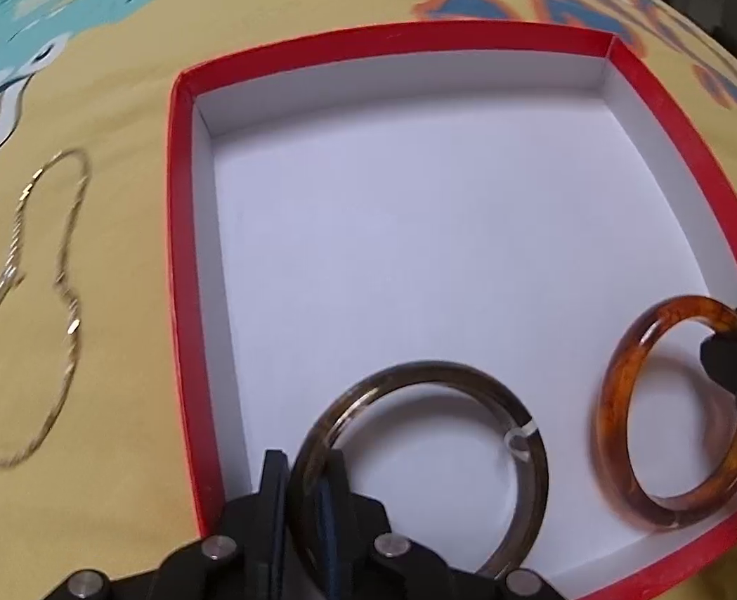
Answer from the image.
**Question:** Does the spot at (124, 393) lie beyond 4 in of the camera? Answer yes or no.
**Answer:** yes

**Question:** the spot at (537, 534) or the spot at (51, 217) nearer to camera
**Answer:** the spot at (537, 534)

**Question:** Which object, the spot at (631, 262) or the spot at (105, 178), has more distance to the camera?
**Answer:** the spot at (105, 178)

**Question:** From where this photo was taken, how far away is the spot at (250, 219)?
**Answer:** approx. 6.2 in

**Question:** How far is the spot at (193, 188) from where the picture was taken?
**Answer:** approx. 5.5 in

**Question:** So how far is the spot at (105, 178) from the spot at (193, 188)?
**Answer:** approx. 3.1 in

